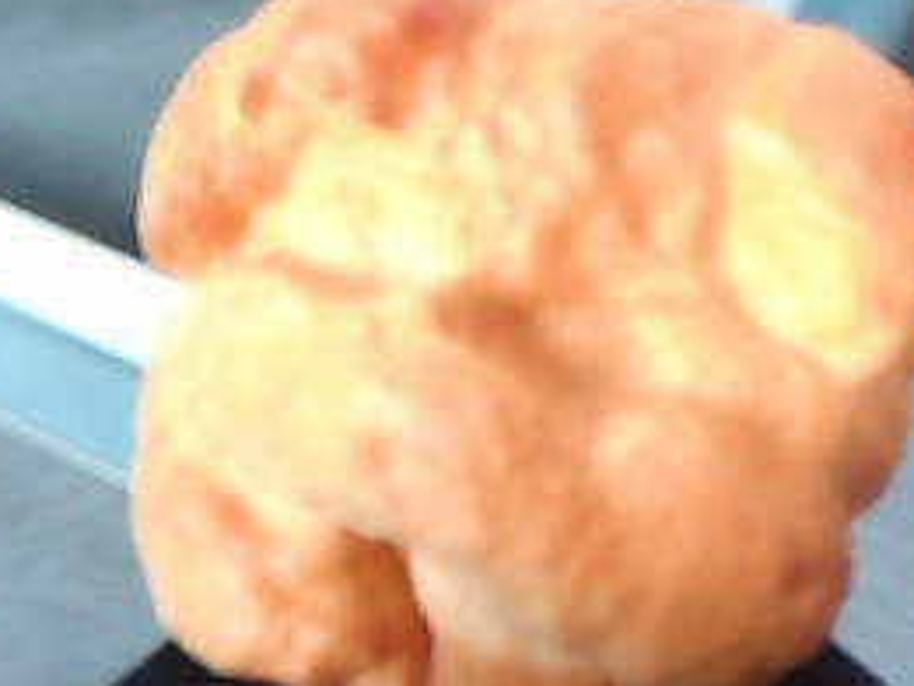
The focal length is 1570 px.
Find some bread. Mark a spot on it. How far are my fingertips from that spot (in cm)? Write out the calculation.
Where the fingertips would meet: pixel (499, 615), depth ≈ 12.3 cm
Bread: pixel (523, 400), depth ≈ 8.3 cm
Ahead = object depth - fingertip depth = 8.3 - 12.3 = -4.0 cm
Right of the fingertips ≈ 0.1 cm
Down from the fingertips ≈ -2.1 cm
Total distance = sqrt(ahead^2 + right^2 + down^2) = sqrt((-4.0)^2 + 0.1^2 + (-2.1)^2) = 4.5 cm
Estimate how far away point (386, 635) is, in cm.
8.8
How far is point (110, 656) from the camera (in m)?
0.35
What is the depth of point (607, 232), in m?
0.09
